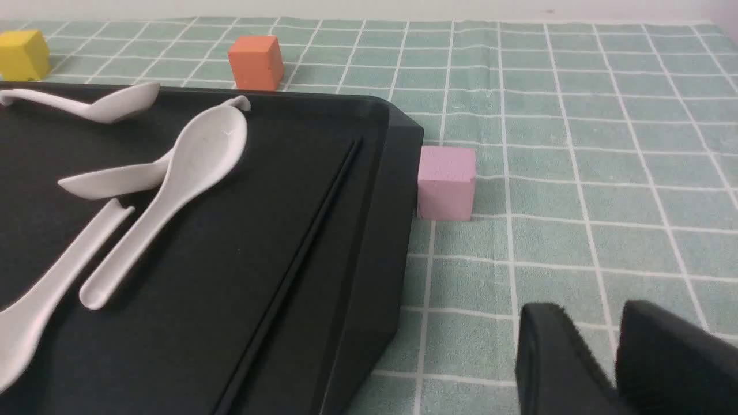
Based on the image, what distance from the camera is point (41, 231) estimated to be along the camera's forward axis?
338 millimetres

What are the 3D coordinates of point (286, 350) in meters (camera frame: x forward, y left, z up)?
(0.263, 0.047, -0.067)

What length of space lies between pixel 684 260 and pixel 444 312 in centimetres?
13.9

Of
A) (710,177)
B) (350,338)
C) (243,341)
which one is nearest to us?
(350,338)

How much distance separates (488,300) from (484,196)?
87 mm

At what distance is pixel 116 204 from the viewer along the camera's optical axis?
33.6cm

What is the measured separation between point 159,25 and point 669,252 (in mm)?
551

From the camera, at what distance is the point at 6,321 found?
10.81 inches

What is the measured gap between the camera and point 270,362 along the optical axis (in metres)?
0.26

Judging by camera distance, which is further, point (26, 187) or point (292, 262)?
point (26, 187)

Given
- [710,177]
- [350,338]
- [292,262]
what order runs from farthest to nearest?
1. [710,177]
2. [292,262]
3. [350,338]

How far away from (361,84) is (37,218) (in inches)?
10.54

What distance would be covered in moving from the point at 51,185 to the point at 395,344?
27.7 centimetres

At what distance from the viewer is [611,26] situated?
51.8 centimetres

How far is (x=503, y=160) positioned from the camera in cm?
37.1

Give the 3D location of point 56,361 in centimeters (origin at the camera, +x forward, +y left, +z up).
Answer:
(26.8, 16.5, -7.4)

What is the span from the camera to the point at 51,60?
0.54 m

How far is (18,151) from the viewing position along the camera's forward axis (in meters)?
0.41

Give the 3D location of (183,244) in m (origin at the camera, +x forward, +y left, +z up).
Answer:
(0.323, 0.121, -0.017)

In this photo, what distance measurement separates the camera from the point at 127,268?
0.30 metres

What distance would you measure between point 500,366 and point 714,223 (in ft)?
0.55

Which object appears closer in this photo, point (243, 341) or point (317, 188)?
point (243, 341)

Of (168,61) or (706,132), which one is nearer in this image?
(706,132)
